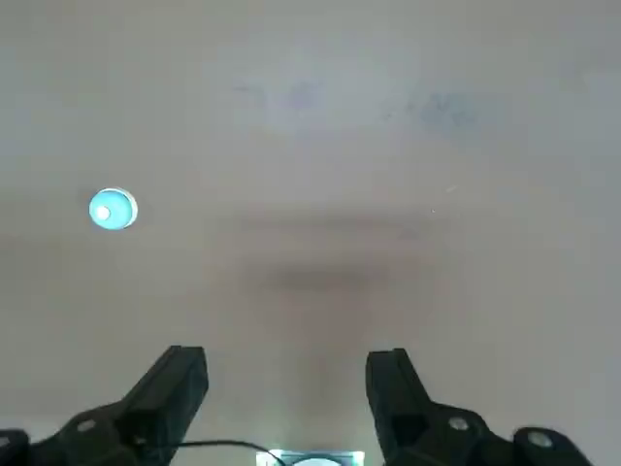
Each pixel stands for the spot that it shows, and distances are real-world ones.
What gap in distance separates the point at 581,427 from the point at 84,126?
973mm

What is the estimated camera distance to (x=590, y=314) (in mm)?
618

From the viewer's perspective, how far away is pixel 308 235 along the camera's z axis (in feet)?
1.92

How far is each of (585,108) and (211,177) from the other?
55.4cm

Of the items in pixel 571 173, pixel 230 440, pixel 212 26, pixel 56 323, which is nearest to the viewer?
pixel 212 26

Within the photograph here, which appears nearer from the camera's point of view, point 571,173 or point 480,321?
point 571,173

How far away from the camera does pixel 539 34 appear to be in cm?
51.1

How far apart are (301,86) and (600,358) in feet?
2.20

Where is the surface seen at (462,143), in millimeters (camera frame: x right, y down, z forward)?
(218, -138, 549)

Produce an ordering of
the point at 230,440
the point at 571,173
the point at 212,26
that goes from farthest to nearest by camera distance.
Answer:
1. the point at 230,440
2. the point at 571,173
3. the point at 212,26

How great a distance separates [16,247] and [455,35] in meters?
0.73

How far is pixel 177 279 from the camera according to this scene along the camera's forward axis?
1.977 feet

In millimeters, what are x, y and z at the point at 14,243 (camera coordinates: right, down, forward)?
(-472, 10, 587)

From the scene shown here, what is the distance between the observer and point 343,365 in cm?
64.4

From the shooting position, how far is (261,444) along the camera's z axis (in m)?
0.69

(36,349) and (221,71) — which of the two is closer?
(221,71)

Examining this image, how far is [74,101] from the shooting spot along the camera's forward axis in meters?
0.53

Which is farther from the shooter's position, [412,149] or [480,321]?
[480,321]

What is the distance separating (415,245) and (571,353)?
34.1 centimetres

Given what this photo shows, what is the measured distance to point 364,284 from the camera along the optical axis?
606 mm

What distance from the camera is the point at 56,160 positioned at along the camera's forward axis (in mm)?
555

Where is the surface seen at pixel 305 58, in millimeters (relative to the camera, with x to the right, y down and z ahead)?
(-12, -248, 520)

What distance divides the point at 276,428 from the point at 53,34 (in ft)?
2.32
